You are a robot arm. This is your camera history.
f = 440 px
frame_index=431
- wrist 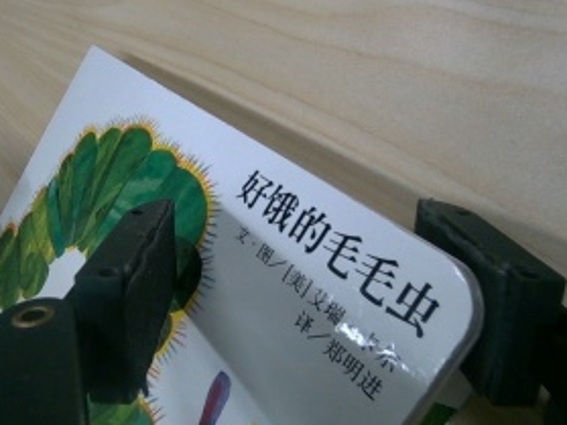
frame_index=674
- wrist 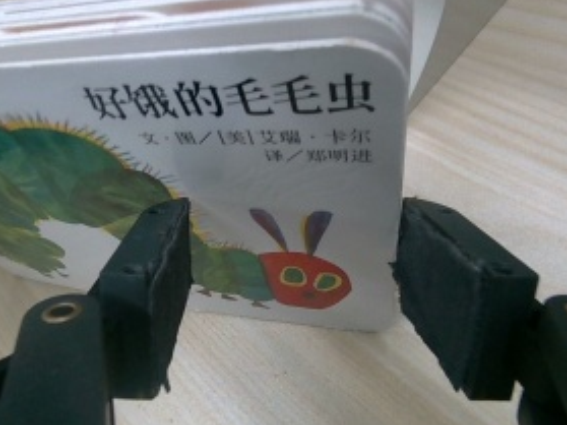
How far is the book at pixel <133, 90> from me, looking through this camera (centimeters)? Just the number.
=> 7.6
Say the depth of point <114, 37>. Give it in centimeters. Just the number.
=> 7.1
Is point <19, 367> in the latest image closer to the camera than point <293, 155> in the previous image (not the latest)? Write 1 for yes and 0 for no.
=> 1
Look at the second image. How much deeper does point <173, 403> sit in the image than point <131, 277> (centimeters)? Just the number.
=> 10.5
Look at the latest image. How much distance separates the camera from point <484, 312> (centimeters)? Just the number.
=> 7.2
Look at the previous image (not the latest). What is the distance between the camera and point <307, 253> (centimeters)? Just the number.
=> 8.5
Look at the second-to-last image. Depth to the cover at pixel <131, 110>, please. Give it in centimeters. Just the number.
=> 15.0
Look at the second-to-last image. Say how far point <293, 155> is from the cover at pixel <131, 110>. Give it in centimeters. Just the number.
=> 6.0
